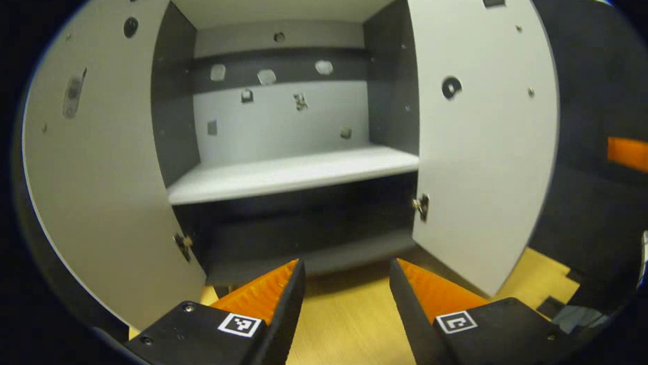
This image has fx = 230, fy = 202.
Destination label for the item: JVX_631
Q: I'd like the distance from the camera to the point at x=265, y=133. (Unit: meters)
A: roughly 0.568 m
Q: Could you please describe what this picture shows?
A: A wide-angle view from a gripper with black and orange fingers shows an open, empty cabinet with pale doors, standing above a yellowish wooden surface.
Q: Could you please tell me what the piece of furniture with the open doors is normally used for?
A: Storing things
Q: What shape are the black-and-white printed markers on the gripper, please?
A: Square
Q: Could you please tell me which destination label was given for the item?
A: JVX_631
